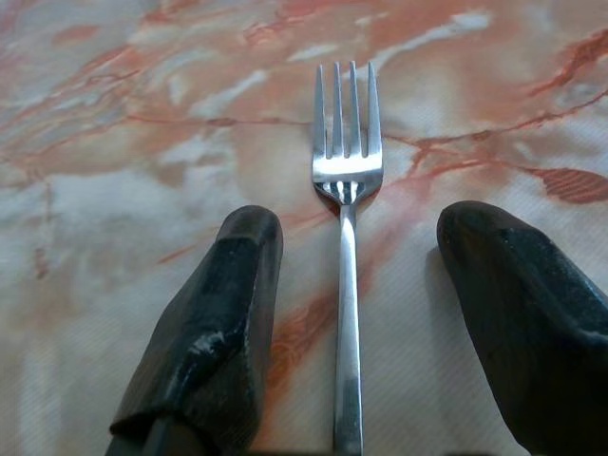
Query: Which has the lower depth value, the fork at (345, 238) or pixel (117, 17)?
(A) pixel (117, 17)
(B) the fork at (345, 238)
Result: B
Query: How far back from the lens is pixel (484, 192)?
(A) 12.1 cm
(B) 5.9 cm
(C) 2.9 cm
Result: A
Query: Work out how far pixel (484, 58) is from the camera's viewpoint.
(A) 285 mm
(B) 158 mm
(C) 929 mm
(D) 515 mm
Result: B
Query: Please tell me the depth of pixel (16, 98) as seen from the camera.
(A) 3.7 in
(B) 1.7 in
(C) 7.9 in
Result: C
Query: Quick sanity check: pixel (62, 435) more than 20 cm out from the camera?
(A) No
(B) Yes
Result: A
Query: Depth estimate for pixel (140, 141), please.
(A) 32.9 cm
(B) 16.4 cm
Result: B
